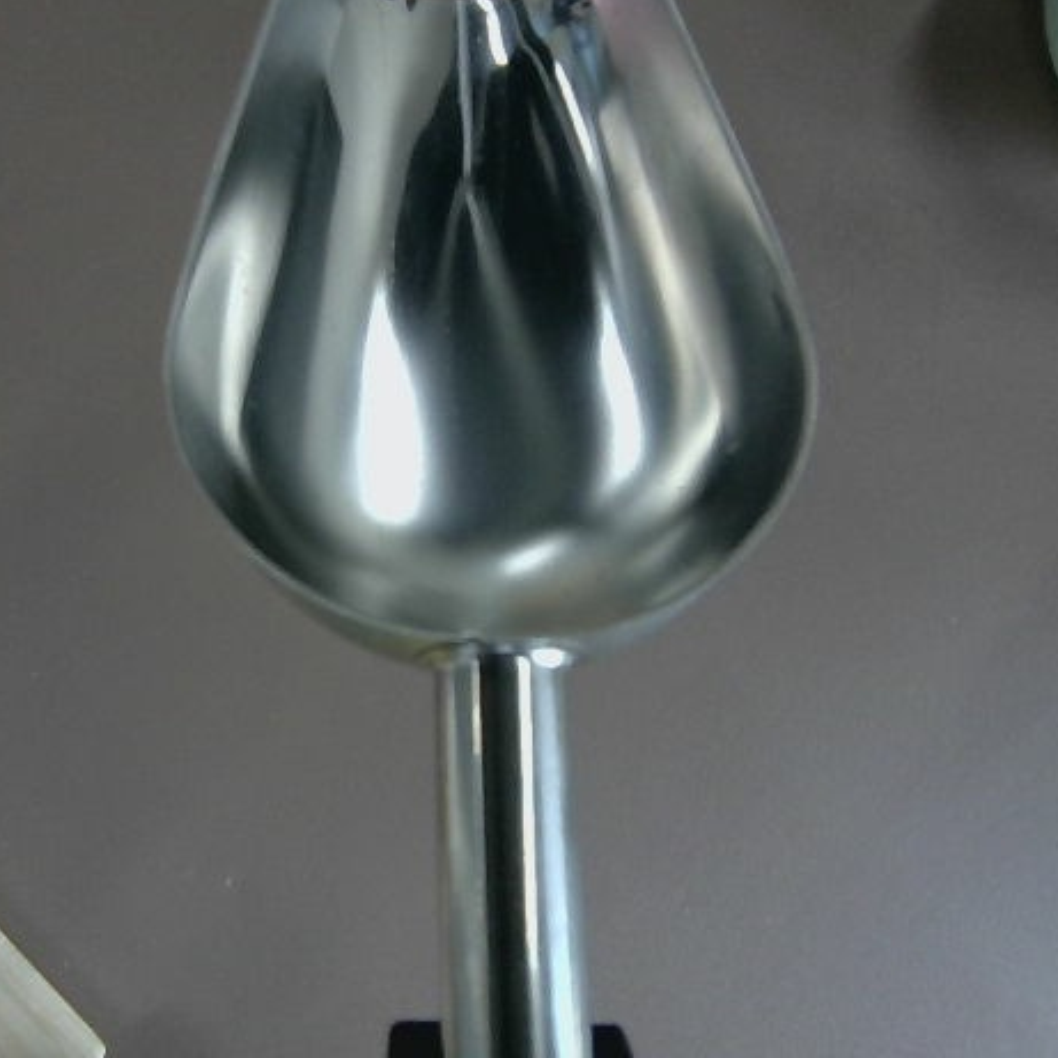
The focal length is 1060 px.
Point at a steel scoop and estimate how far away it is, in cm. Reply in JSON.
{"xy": [492, 356], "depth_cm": 13.3}
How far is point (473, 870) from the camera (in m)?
0.109
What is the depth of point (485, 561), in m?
0.127
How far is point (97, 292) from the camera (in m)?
0.370
